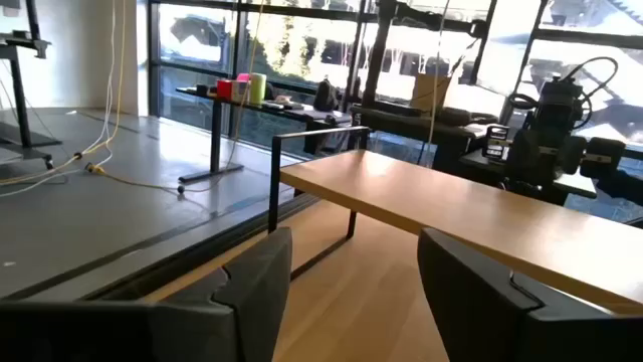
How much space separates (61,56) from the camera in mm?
3881

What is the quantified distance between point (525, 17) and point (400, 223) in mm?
1058

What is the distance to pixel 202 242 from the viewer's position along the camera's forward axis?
42.7 cm

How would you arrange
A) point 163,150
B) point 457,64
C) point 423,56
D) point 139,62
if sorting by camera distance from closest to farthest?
point 457,64
point 423,56
point 163,150
point 139,62

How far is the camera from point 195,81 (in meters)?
4.369

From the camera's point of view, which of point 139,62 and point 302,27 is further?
point 139,62

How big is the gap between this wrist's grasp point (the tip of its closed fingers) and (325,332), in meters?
0.261

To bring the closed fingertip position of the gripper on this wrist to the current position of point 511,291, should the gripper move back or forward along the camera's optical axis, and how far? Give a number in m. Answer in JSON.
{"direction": "back", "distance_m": 0.045}

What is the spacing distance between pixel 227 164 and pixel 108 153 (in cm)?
115.5

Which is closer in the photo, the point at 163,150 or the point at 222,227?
the point at 222,227

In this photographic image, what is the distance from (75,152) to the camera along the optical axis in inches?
118.73

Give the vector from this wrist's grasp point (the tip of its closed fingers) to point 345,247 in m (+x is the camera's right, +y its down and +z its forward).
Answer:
(0.021, 0.078, 0.392)

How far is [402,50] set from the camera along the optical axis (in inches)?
101.99

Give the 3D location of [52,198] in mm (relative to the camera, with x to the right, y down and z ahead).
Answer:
(-1872, 96, 2214)

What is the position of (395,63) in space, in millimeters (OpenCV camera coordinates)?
(577, -984, 2646)

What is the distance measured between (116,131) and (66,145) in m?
0.778

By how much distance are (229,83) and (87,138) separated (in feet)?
6.960

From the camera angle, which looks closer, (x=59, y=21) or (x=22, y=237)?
(x=22, y=237)

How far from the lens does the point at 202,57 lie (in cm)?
425.6

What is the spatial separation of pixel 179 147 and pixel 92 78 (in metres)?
1.694

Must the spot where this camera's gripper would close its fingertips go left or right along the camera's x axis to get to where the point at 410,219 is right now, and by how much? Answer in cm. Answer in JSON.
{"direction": "right", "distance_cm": 7.8}

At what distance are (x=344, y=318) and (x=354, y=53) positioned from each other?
136.33 inches

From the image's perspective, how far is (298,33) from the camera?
3.643 metres

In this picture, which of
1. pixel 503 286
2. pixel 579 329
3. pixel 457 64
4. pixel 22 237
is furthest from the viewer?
pixel 22 237

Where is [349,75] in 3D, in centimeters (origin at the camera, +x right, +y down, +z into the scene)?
(26.6, -118.2, 353.7)

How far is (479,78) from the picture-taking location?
884 millimetres

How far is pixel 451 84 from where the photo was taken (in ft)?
3.773
